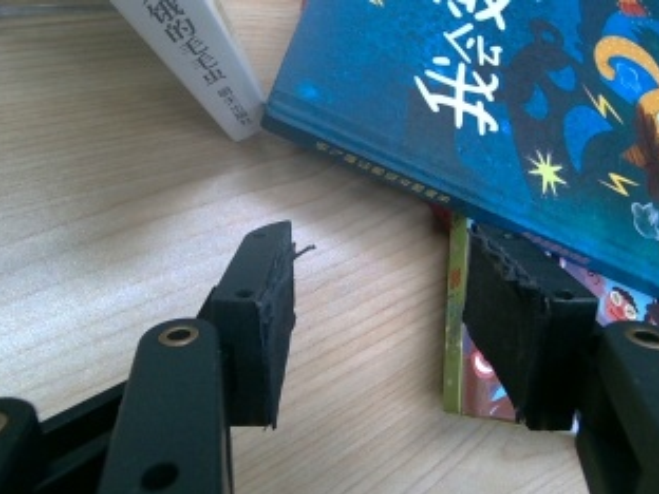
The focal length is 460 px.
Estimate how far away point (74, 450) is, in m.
0.063
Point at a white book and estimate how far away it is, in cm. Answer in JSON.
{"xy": [182, 26], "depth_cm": 9.8}
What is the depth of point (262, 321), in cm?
7.6
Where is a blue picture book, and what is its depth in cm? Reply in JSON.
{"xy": [571, 117], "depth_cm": 18.1}
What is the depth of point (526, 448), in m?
0.161
